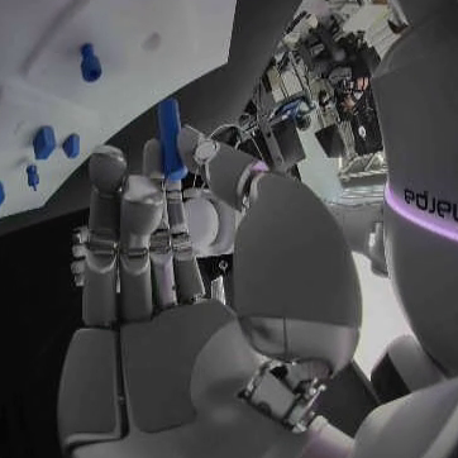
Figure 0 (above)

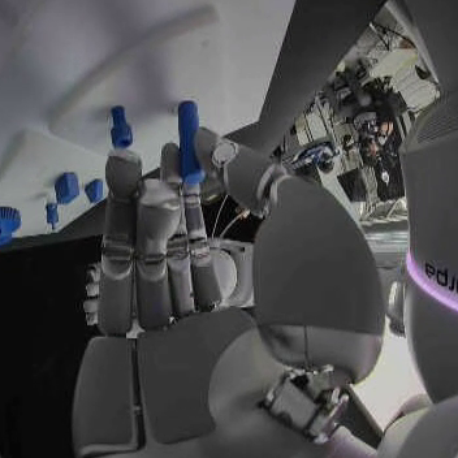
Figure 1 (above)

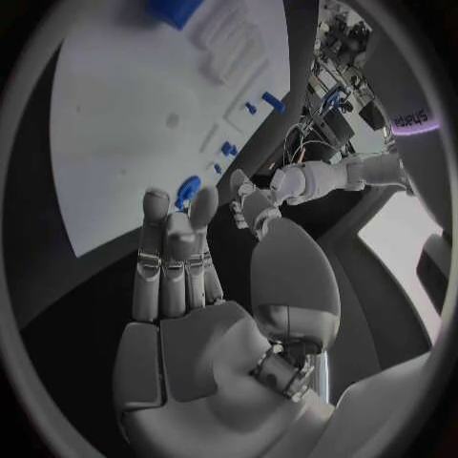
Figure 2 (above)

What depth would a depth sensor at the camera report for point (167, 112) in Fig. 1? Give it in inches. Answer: Its depth is about 4.6 inches.
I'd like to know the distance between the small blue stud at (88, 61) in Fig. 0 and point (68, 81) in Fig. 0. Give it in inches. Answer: approx 1.4 inches
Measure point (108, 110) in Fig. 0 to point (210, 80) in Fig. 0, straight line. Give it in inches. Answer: Straight line: 6.0 inches.
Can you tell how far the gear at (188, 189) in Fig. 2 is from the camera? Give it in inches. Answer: It's roughly 10.8 inches from the lens.
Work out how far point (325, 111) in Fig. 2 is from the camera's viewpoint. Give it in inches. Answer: About 33.8 inches.
